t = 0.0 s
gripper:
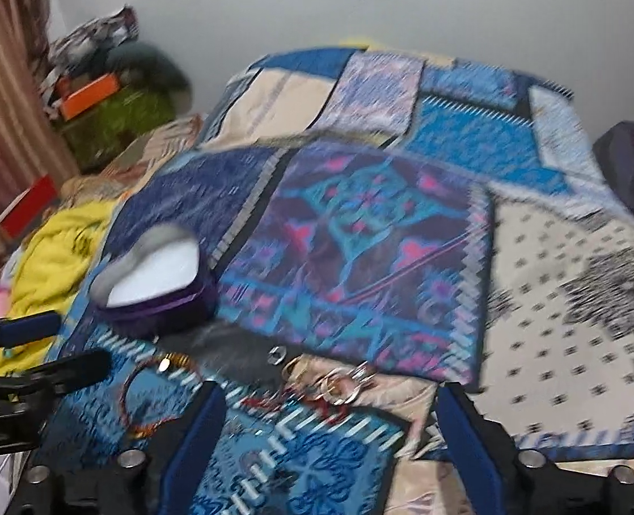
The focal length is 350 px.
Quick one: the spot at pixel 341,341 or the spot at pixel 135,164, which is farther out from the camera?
Farther: the spot at pixel 135,164
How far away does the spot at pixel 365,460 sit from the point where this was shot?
15.6cm.
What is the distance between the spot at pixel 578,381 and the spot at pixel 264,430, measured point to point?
It comes to 17.4cm.
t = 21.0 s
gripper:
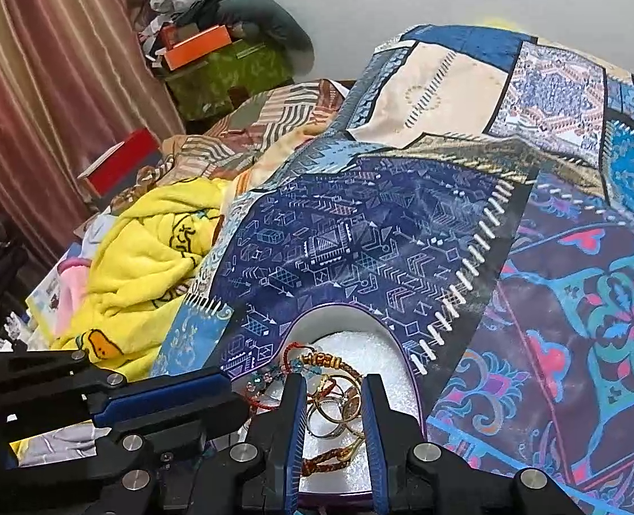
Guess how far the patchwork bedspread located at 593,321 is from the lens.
Somewhere near 14.8cm.
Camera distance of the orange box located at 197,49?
Its depth is about 121.9cm.
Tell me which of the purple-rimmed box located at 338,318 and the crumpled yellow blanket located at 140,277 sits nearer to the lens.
I'd say the purple-rimmed box.
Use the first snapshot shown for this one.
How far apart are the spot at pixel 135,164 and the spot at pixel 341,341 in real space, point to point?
Looks like 107.5cm.
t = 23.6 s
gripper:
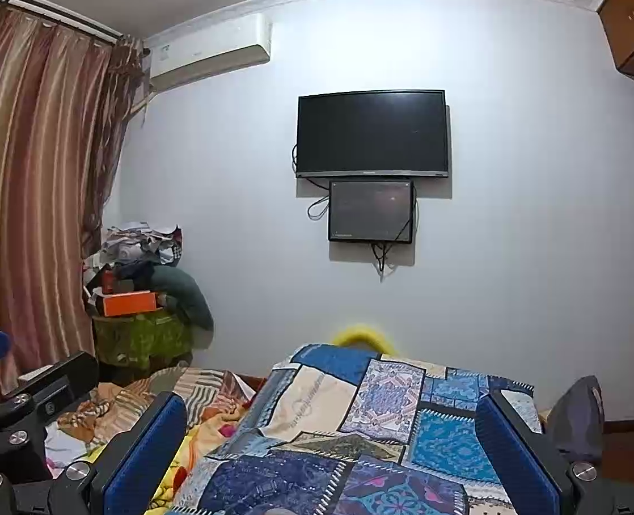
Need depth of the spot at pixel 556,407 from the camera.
Depth: 131.9cm.
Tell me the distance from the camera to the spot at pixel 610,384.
Maybe 128.9cm.
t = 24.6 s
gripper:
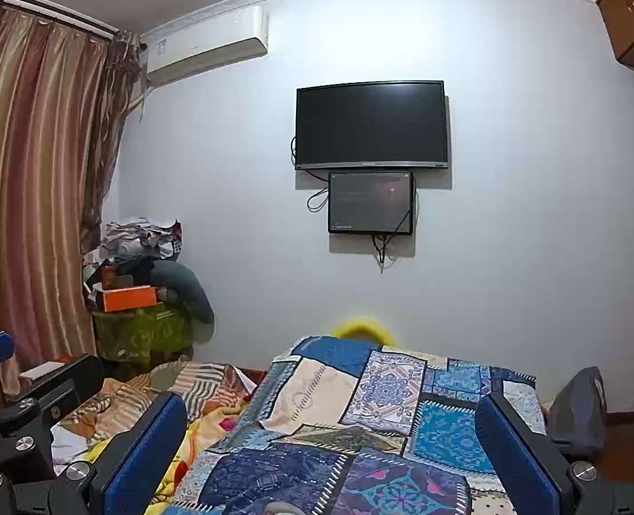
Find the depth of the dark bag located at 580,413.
The depth is 114.3cm.
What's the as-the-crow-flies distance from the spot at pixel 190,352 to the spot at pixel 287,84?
Just about 165.5cm.
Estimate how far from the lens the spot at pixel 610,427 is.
I'd say 123.9cm.
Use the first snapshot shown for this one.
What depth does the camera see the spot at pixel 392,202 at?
Looks like 28.5cm.
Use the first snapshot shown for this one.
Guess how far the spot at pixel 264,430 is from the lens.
Maybe 17.5cm.
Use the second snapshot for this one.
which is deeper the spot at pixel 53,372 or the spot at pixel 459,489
The spot at pixel 53,372.
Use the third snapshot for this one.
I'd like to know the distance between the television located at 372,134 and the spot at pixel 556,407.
Approximately 161.9cm.
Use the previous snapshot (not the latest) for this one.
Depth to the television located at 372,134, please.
The television located at 372,134 sits about 158.6cm away.
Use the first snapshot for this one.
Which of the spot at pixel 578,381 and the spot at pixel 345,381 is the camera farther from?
the spot at pixel 345,381
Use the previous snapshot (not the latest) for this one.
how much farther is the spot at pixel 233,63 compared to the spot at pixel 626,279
Just about 58.3cm.
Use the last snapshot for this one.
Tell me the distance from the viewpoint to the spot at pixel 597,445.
The depth is 100.1cm.
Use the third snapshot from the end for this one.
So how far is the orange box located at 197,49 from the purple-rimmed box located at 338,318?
Around 147.6cm.
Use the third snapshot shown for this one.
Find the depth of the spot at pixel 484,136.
Maybe 148.3cm.
